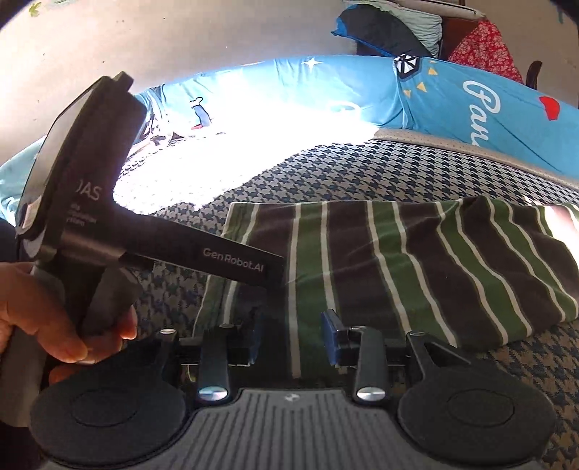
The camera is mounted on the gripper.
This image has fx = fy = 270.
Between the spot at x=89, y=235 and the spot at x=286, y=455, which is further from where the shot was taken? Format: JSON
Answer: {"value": "spot at x=89, y=235"}
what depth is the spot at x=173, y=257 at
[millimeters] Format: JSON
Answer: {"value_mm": 125}
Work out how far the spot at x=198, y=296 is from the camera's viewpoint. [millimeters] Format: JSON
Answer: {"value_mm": 220}
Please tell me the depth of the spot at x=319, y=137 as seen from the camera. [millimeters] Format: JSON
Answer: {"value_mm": 505}
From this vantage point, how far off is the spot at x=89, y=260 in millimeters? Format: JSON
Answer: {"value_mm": 115}
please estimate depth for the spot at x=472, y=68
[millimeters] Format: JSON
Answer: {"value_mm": 359}
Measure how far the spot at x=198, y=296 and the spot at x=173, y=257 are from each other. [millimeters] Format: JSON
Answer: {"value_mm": 104}
